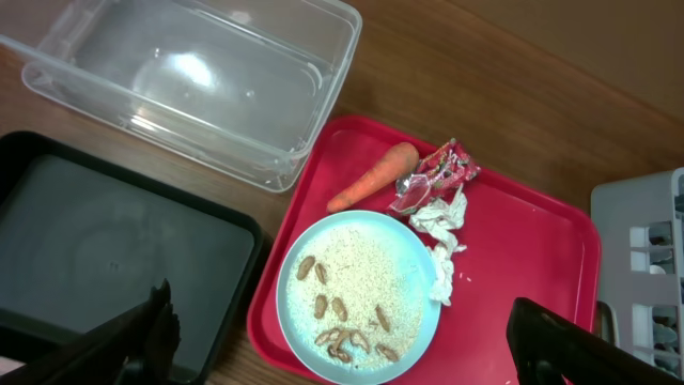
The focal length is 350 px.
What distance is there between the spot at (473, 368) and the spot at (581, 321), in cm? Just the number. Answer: 16.1
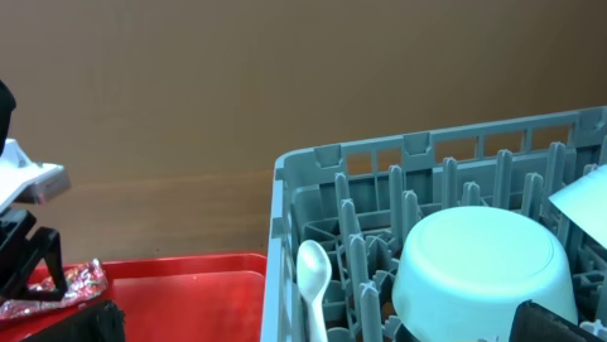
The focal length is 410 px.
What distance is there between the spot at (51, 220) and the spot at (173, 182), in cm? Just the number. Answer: 17.9
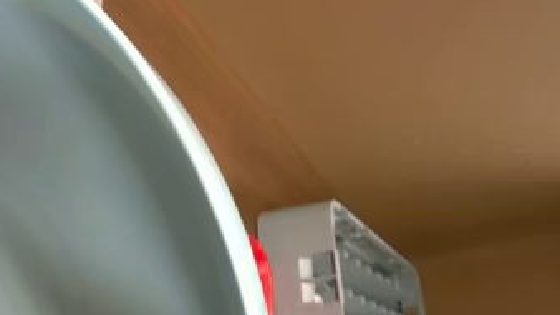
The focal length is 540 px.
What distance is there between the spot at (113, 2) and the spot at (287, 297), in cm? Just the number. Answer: 37.9
